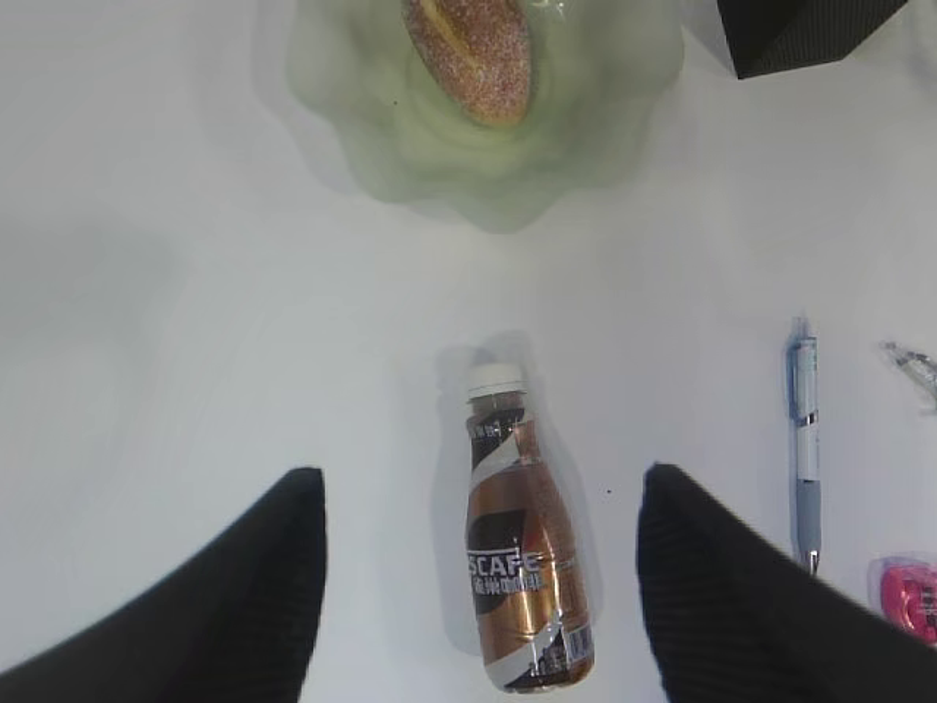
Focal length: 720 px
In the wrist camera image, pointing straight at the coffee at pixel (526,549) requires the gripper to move down.
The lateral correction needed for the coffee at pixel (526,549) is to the right.
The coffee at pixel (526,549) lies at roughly 36 centimetres from the camera.
